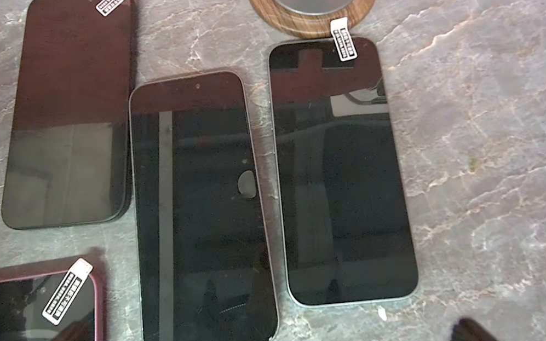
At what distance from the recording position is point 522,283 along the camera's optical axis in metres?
0.210

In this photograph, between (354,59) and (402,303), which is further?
(354,59)

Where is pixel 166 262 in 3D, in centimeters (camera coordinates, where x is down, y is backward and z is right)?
(4.5, -20.4, -5.8)

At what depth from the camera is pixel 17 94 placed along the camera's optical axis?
224mm

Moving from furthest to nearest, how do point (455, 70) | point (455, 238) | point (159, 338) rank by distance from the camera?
point (455, 70)
point (455, 238)
point (159, 338)

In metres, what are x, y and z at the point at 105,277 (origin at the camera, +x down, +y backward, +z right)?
(0.055, -0.210, -0.093)

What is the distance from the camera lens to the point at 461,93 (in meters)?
0.236

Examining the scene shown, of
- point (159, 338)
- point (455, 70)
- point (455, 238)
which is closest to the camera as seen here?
point (159, 338)

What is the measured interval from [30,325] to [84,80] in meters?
0.131

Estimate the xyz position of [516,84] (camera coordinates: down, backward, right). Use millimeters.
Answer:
(-53, -237, 157)

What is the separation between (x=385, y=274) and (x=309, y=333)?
0.049 metres

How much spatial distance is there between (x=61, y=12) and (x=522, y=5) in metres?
0.315

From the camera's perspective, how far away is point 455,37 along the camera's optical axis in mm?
245

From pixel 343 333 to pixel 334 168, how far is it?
3.24 inches

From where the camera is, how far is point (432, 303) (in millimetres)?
208

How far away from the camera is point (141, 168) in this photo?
0.703ft

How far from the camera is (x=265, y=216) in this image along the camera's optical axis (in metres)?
0.218

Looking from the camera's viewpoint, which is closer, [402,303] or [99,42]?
[402,303]

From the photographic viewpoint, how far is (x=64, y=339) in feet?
0.289

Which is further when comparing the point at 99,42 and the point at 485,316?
the point at 99,42

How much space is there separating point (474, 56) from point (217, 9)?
176mm

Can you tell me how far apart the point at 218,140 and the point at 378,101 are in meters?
0.100

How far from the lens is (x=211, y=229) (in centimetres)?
20.8
